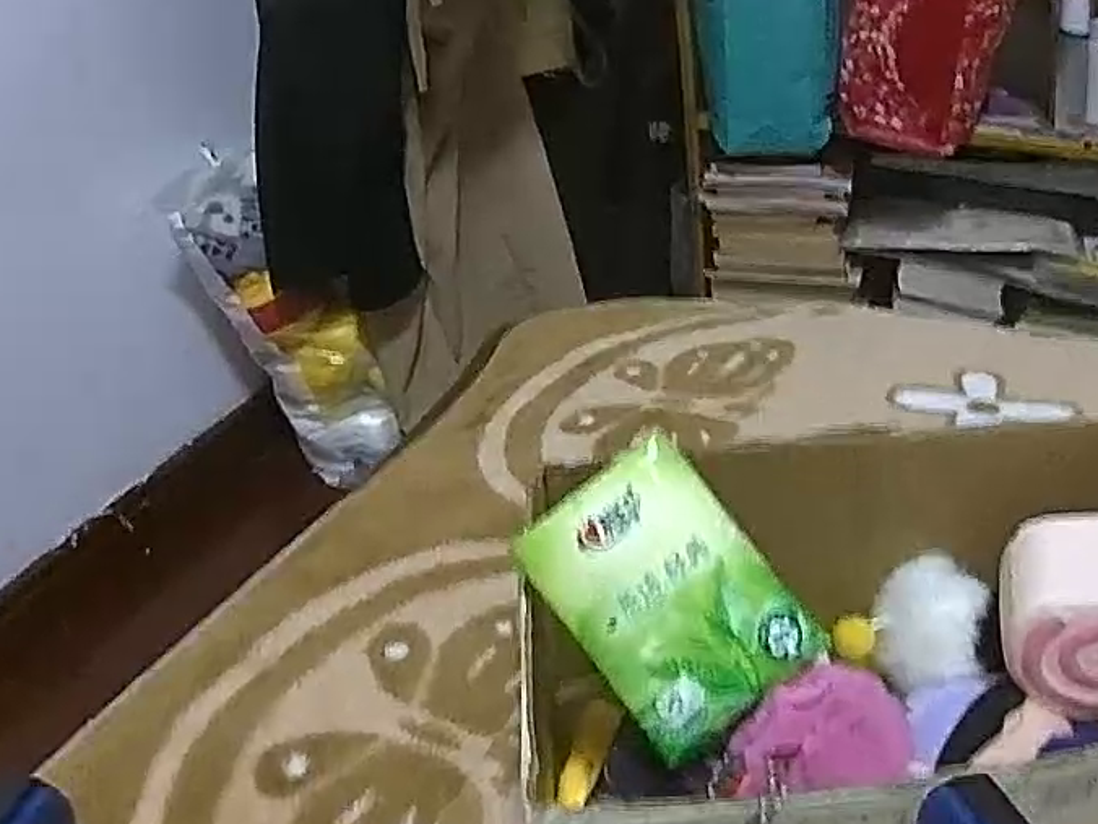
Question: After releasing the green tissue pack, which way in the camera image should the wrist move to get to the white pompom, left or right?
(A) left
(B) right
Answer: (B)

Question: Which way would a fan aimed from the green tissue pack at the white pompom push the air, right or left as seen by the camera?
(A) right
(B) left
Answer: (A)

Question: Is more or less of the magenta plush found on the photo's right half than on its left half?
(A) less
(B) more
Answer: (B)

